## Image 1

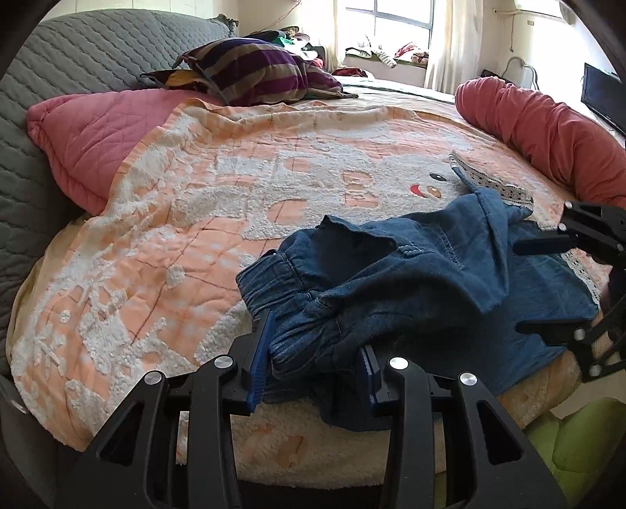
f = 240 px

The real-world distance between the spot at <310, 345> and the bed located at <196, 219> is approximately 0.24 m.
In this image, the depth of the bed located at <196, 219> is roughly 0.27 m.
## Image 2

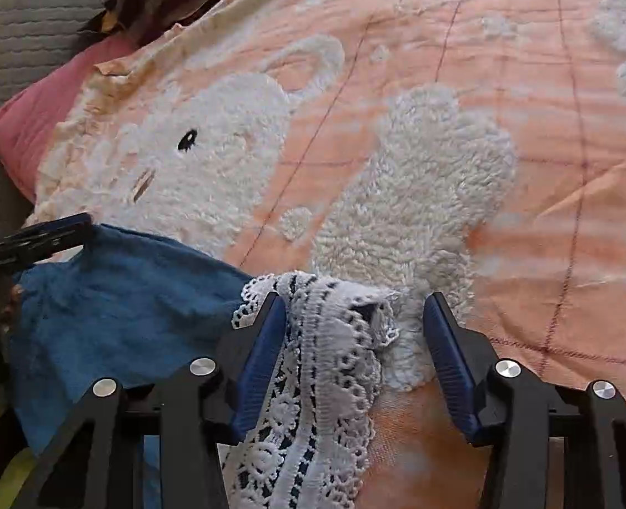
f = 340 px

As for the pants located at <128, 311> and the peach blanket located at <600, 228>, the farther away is the pants.
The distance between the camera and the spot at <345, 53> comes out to 0.23 m.
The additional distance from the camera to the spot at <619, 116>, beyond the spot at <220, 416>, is 0.03 m.
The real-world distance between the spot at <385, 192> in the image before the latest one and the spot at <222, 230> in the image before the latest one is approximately 0.22 m.
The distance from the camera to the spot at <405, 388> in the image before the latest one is 0.06 m.
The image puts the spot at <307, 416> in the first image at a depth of 0.13 m.
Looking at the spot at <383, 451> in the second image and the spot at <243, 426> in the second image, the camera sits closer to the spot at <243, 426> in the second image.
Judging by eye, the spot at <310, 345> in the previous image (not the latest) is 0.10 m from the camera.
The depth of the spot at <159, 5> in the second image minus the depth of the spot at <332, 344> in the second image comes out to 0.42 m.
